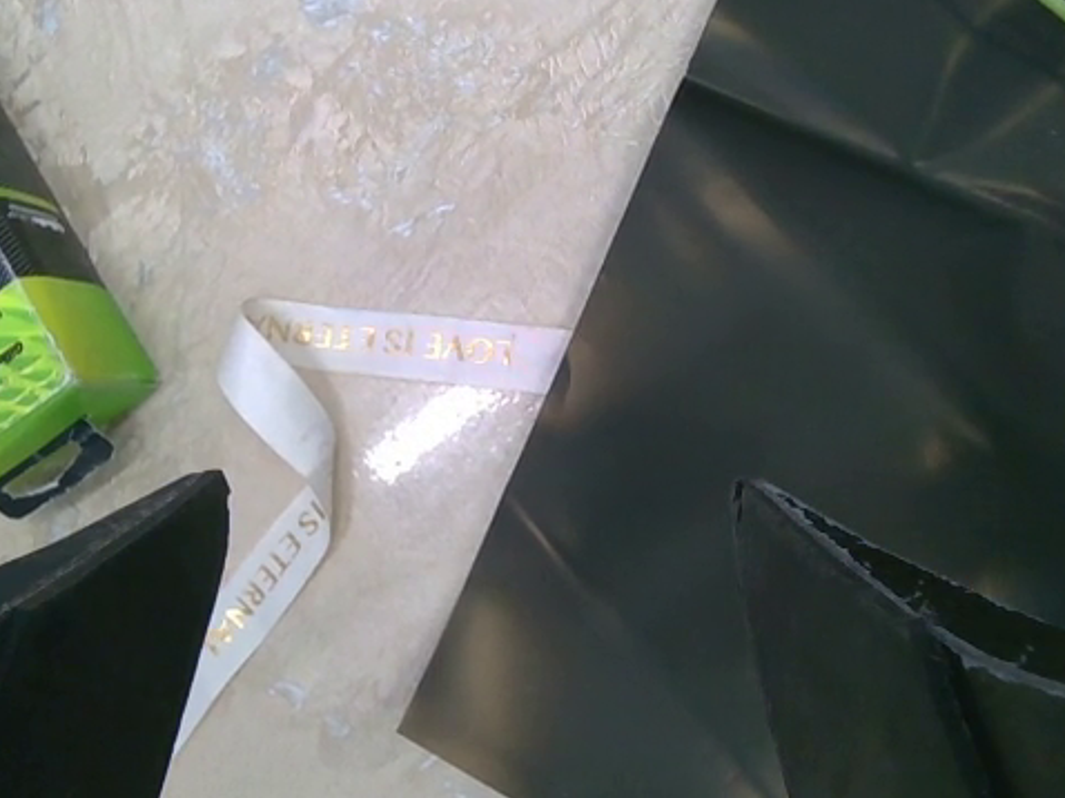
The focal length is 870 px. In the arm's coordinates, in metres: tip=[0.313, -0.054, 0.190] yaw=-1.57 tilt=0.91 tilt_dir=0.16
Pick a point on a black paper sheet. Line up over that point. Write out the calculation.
Black paper sheet: at (907, 288)
Going straight down, the gripper lands at: (588, 442)
Gap right in the image ≈ 0.113 m
Gap up in the image ≈ 0.055 m
Image right, in the arm's axes = (cos(yaw), sin(yaw)) = (cos(-1.57), sin(-1.57)) = (0.001, -1.000)
Image up, in the arm's axes = (-sin(yaw), cos(yaw)) = (1.000, 0.001)
Move = gap right · image right + gap up · image up = 0.113 · (0.001, -1.000) + 0.055 · (1.000, 0.001) = (0.055, -0.113) m
Goal = tip + move = (0.313, -0.054) + (0.055, -0.113) = (0.368, -0.167) m
Distance to move = √(0.055² + (-0.113)²) = 0.126 m
Lined up to begin with (within 0.02 m)? 0.126 ≥ 0.02, so no
